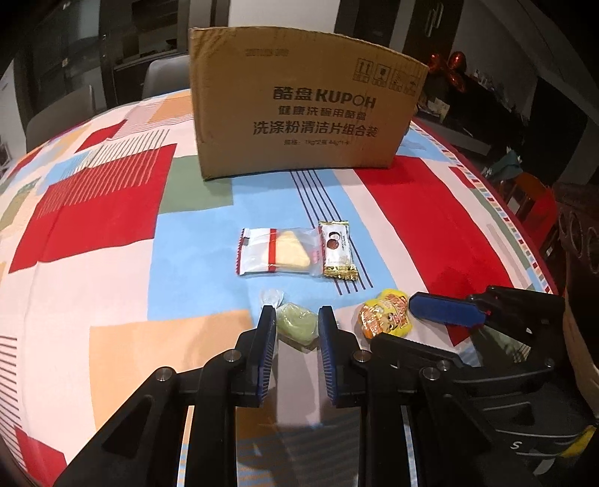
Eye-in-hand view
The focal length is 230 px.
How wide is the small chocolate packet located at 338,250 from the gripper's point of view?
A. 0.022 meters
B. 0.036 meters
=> A
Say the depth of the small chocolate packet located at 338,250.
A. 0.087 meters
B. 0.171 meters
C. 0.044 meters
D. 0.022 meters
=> B
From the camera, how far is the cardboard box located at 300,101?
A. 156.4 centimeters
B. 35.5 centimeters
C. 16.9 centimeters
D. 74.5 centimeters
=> C
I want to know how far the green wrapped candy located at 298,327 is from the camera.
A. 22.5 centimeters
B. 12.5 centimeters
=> B
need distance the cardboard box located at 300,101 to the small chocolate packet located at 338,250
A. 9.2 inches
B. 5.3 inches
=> B
